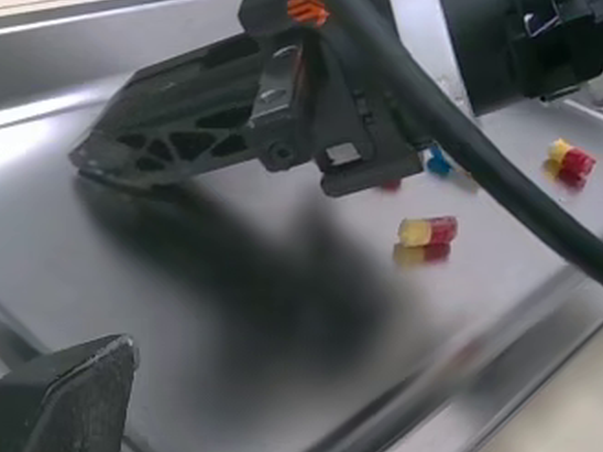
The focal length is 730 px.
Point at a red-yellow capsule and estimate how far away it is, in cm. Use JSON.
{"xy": [416, 233], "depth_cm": 21.1}
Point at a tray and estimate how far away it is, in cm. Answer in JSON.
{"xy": [321, 381], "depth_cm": 16.7}
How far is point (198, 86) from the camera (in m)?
0.178
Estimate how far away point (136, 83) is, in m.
0.199
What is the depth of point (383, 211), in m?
0.228
